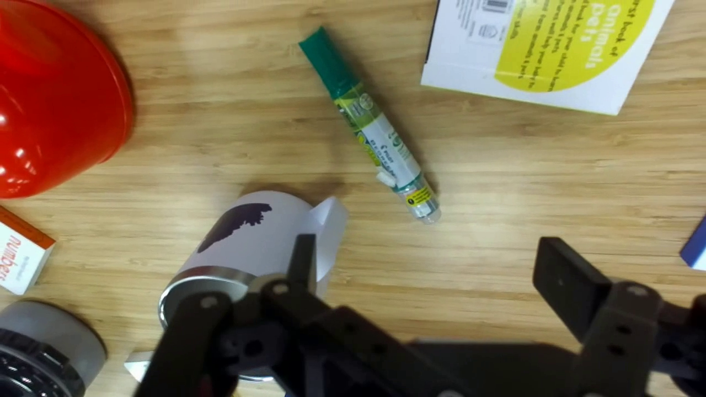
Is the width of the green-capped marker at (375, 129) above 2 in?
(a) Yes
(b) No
b
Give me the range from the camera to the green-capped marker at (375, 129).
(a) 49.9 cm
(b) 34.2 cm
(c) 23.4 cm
c
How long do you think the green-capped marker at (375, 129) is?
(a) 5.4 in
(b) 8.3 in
a
